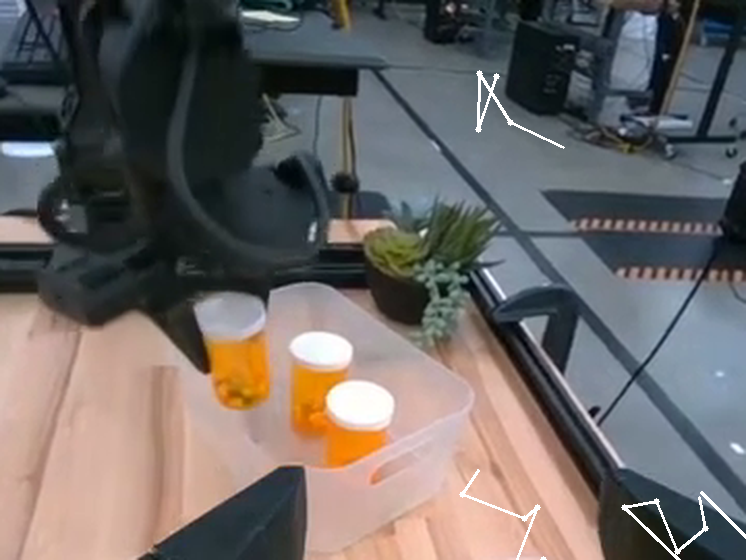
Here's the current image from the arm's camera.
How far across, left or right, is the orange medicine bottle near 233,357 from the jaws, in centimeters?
left: 11.3 cm
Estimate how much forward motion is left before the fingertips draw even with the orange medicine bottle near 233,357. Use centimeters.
about 30.2 cm
